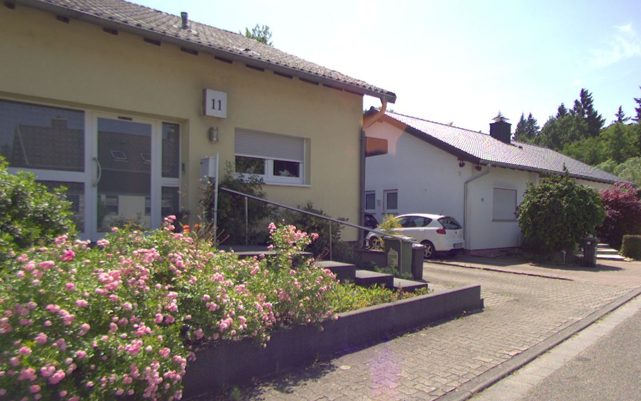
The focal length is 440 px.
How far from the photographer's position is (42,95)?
654cm

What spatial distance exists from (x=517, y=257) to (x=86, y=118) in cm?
1380

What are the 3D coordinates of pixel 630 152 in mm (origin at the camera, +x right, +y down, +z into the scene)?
(53575, -7998, 73067)

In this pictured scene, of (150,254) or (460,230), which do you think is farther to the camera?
(460,230)

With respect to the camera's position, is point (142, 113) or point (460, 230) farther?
point (460, 230)

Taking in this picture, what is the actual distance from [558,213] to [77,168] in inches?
538

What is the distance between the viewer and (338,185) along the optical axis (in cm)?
972

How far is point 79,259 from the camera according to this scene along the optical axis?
3932 mm

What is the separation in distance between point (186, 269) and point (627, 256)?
17944 millimetres

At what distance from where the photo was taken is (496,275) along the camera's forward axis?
37.8ft

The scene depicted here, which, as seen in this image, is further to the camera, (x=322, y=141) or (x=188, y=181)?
(x=322, y=141)

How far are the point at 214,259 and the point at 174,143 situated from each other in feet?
12.0

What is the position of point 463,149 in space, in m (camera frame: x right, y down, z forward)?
(5.40, -1.83, 16.42)

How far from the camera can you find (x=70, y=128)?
279 inches

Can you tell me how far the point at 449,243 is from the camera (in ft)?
50.0

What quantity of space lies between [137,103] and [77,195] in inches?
65.1

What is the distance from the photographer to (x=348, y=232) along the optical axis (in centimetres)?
984

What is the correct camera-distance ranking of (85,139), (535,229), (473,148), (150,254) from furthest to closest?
1. (473,148)
2. (535,229)
3. (85,139)
4. (150,254)

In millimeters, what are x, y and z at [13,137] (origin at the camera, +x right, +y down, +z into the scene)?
(-4376, -861, 6678)

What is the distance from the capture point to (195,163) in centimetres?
780

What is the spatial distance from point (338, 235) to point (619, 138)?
278ft

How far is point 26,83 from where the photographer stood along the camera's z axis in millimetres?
6431

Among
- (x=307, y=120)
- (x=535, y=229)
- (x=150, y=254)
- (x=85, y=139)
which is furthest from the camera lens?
(x=535, y=229)
